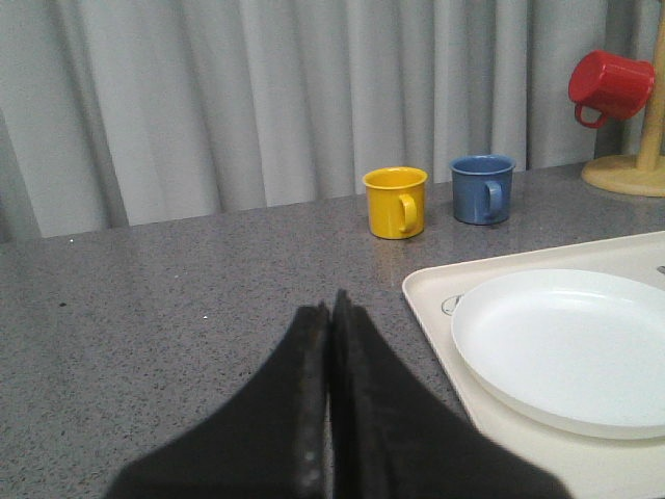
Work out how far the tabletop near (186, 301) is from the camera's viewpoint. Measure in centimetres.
52.2 centimetres.
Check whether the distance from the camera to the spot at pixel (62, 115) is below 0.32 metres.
no
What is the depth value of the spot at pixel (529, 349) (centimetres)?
It's 39.4 centimetres away.
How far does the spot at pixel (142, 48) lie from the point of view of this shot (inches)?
I'd say 26.1 inches.
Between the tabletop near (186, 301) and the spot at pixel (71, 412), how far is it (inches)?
Somewhere around 6.2 inches.
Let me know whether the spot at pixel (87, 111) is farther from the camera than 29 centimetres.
yes
